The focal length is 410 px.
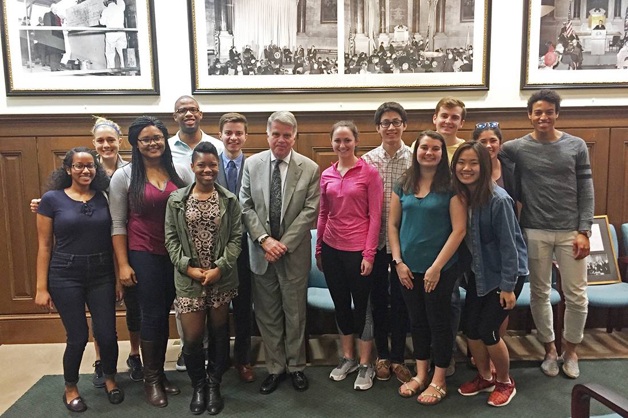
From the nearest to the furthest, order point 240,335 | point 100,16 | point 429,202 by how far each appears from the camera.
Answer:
point 429,202 → point 240,335 → point 100,16

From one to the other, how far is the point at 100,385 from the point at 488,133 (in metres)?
2.82

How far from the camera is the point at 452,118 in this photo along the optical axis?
8.30 ft

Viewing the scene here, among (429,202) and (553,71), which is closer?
(429,202)

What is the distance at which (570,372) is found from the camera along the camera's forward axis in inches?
102

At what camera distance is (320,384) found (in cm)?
258

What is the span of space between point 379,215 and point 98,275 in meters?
1.60

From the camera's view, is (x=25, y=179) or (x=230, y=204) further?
(x=25, y=179)

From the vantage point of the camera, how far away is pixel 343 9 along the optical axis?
10.4 ft

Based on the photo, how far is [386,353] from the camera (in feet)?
8.61

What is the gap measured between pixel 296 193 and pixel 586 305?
1.93 m

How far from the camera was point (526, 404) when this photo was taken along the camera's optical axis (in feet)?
7.64

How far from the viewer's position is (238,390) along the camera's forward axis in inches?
99.1

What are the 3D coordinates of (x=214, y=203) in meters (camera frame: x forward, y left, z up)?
(2.22, 0.53, 0.03)

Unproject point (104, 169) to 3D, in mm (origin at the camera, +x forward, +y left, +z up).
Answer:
(2410, 1220, 229)

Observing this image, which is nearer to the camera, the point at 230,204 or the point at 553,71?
the point at 230,204

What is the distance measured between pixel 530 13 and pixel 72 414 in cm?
410

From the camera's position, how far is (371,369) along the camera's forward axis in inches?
101

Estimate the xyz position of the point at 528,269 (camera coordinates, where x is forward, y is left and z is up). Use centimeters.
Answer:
(250, -129, -37)

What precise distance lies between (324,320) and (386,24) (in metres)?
2.40

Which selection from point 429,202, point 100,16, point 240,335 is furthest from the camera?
point 100,16

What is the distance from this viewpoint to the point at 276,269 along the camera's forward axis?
244 cm

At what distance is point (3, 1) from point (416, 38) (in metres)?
3.11
